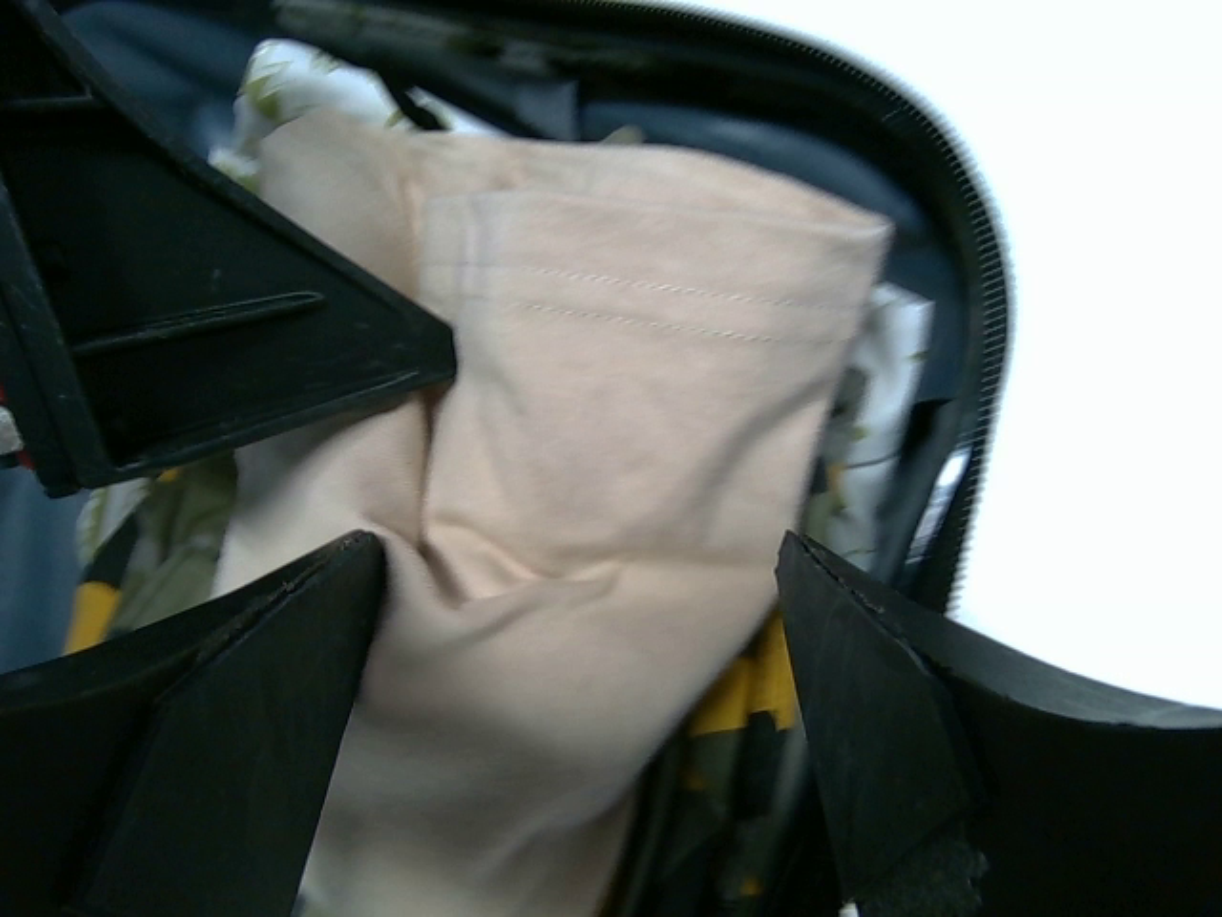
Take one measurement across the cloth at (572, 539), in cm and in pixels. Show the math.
Real span ≈ 12.4 cm
Endpoints: (236, 503), (773, 562)
Span in the image = √((773 - 236)² + (562 - 503)²) = 540 px
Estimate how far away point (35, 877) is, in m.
0.06
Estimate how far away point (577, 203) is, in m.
0.16
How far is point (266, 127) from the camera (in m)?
0.24
